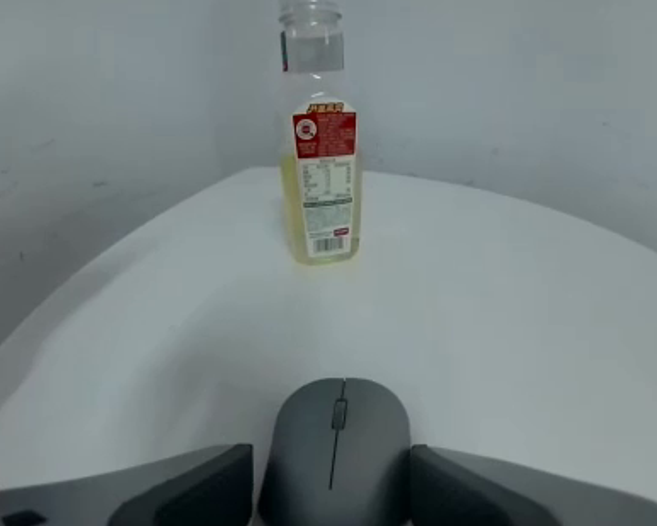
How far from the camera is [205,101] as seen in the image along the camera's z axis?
72.3 centimetres

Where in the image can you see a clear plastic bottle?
(320, 147)

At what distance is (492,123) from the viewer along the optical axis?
0.469 meters

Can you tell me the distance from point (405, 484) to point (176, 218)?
41.9cm

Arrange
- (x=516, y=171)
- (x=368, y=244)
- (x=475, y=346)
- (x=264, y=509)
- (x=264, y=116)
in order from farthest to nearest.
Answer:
(x=264, y=116), (x=516, y=171), (x=368, y=244), (x=475, y=346), (x=264, y=509)

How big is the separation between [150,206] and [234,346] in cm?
71.0

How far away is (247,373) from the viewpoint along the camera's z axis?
0.462ft

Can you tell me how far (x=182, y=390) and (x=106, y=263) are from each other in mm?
262

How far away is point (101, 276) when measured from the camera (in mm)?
251

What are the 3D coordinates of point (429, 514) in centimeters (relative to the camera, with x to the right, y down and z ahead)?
(3.4, 7.7, 5.3)

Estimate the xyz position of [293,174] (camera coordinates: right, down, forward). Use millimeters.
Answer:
(-24, -64, 185)

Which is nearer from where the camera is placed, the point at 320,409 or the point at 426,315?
the point at 320,409

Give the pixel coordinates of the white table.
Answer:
(593, 349)

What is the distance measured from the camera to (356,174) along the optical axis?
0.195 meters

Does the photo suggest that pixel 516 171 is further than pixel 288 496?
Yes

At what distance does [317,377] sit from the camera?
138 mm

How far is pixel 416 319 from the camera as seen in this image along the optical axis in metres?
0.175

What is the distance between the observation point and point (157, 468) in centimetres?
4.8

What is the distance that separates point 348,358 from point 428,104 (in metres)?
0.573
